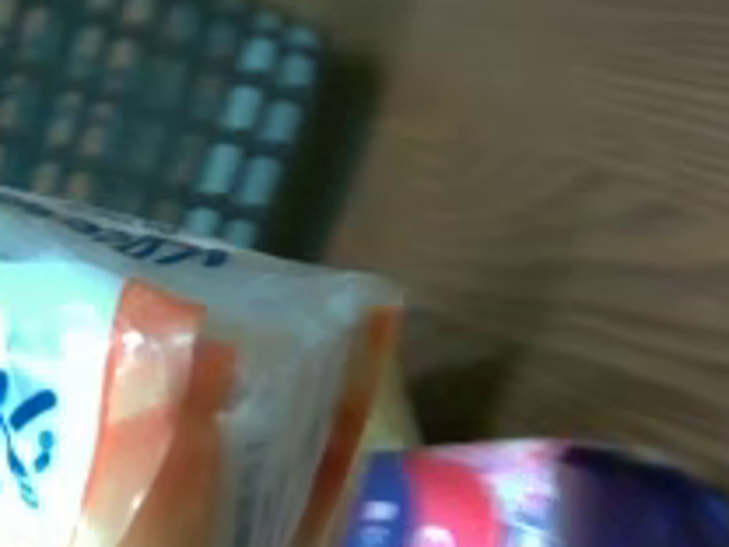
What's the distance to the spot at pixel [141, 82] from the camera position? Measure in inches. No need to be exact.
23 inches.
Find the depth of the spot at pixel [275, 142]. Measure in inches. No need to be exact.
25 inches.
Estimate how far from the lens the spot at pixel [573, 324] is. Measure in inches. No need to be exact.
16 inches.
The spot at pixel [369, 527] is how far from the camera? Measure in inches. No need to be exact.
14 inches.
